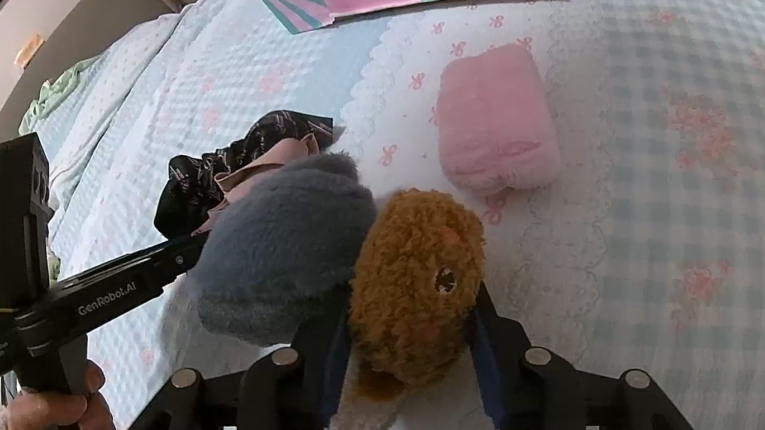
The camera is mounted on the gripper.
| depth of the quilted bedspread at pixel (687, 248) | 0.11 m |
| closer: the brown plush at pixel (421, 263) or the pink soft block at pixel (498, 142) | The brown plush |
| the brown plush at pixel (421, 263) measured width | 0.04 m |
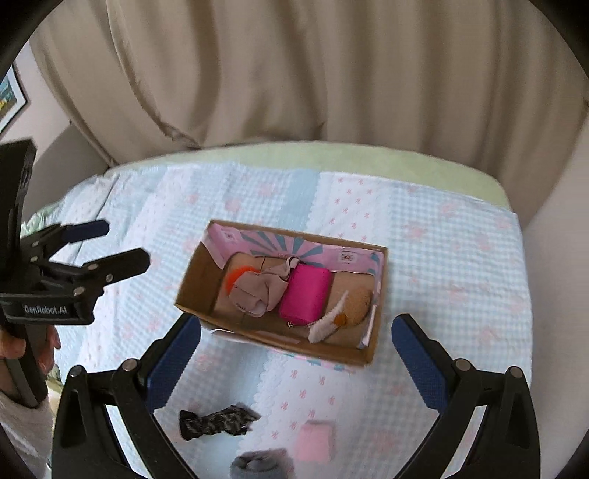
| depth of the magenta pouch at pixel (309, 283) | 0.37 m |
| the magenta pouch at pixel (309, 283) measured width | 0.07 m |
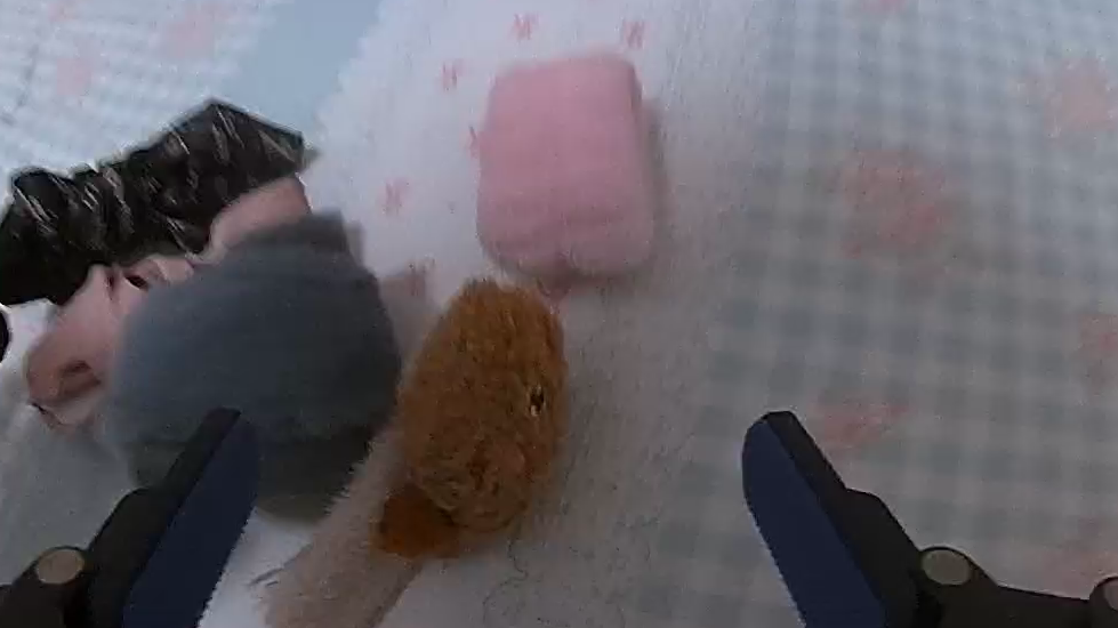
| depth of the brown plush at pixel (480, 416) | 0.17 m |
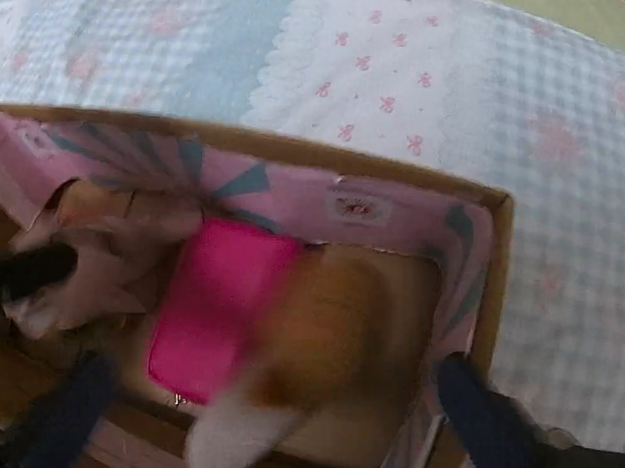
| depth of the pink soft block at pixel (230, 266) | 0.20 m |
